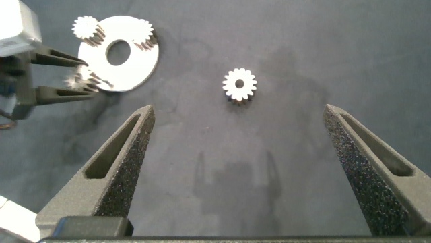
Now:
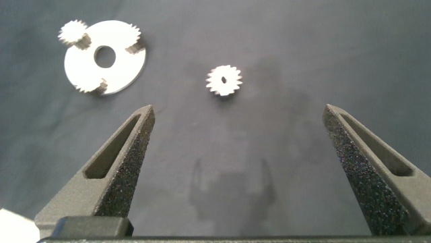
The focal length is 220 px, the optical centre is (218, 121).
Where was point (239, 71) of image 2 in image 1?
[254, 76]
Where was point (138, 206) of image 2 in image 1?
[146, 208]
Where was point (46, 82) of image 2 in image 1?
[58, 77]
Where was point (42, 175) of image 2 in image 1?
[53, 171]
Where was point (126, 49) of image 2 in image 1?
[138, 46]
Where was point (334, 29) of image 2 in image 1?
[361, 31]
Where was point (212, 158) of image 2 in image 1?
[223, 165]
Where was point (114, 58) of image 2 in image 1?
[125, 55]
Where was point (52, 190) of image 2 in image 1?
[63, 186]
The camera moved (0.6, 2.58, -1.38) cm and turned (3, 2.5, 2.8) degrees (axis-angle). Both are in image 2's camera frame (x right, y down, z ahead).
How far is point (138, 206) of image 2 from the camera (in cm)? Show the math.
Same point in image 1: (146, 208)
Lens distortion: small
With the camera's turn undone = (146, 208) rotated by (-3, -2.5, -2.8) degrees = (138, 227)
Parallax in y = 227 - 206 = 21 px
Pixels from centre = 227 - 121 = 106 px
Depth = (focal length * move down - pixels from centre * move ahead) / parallax = (220 * 2.58 - 106 * (-1.38)) / 21 = (567.6 - (-146.28)) / 21 = 713.88 / 21 = 34.0 cm
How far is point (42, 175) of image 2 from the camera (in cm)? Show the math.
Same point in image 1: (53, 171)
Lens distortion: small
With the camera's turn undone = (53, 171) rotated by (-3, -2.5, -2.8) degrees = (38, 194)
Parallax in y = 194 - 175 = 19 px
Pixels from centre = 194 - 121 = 73 px
Depth = (focal length * move down - pixels from centre * move ahead) / parallax = (220 * 2.58 - 73 * (-1.38)) / 19 = (567.6 - (-100.74)) / 19 = 668.34 / 19 = 35.2 cm
